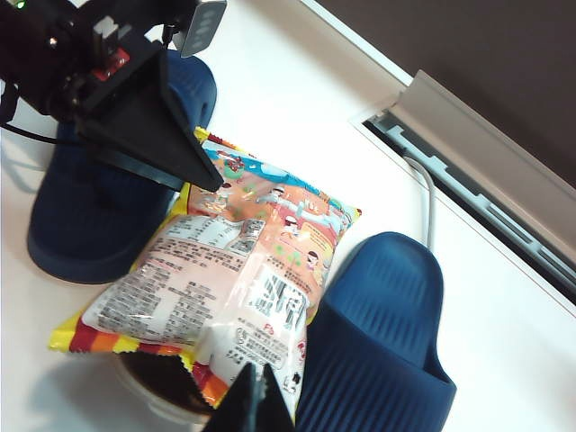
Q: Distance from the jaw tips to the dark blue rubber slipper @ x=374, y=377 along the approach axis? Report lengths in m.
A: 0.098 m
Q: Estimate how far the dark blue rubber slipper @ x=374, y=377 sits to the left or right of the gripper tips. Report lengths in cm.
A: 5.6 cm right
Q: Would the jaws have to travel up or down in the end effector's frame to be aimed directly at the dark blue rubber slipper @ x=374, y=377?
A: down
